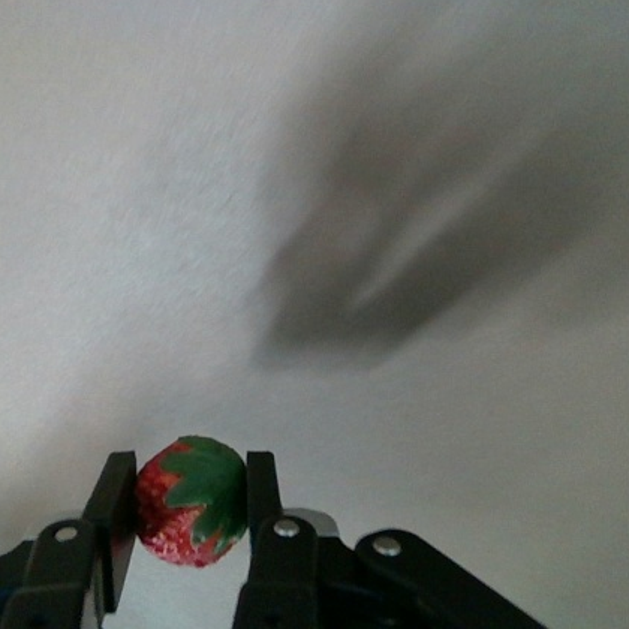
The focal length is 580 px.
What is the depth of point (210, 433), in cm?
21.5
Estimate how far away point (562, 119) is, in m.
0.130
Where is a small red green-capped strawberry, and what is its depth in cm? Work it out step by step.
Location: (190, 500)
Edge pixels: (190, 436), (194, 566)
Size in pixels = √((194 − 190)² + (566 − 436)²) = 130 px
Real size ≈ 3.1 cm
Depth = focal length × real size / size in pixels = 580 × 3.1 / 130 = 13.8 cm
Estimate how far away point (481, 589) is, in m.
0.096
